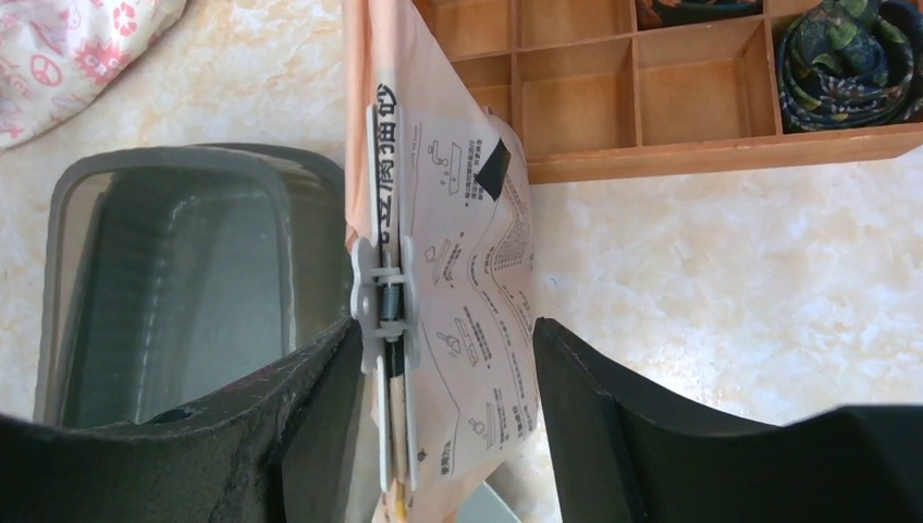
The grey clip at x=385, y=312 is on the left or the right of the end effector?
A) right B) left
B
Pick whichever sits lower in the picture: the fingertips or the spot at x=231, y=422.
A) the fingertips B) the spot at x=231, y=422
B
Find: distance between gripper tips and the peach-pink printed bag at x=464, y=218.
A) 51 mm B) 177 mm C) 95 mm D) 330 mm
C
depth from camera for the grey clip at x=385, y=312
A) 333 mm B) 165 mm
B
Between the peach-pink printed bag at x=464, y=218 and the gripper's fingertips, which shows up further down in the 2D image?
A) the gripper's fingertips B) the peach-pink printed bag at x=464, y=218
A
